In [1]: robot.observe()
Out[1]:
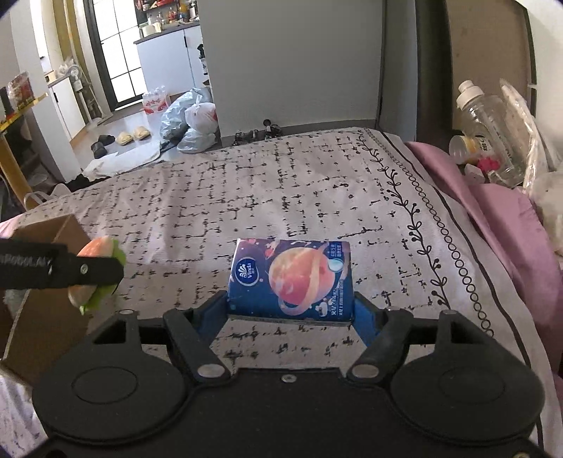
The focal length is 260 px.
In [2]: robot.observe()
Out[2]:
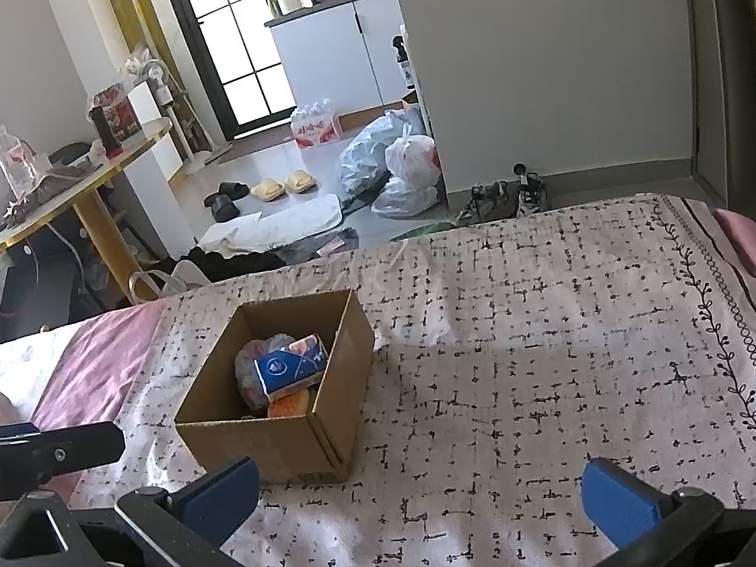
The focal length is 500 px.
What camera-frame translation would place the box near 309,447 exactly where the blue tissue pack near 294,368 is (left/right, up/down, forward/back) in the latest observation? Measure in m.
0.028 m to the left / 0.066 m up / 0.064 m forward
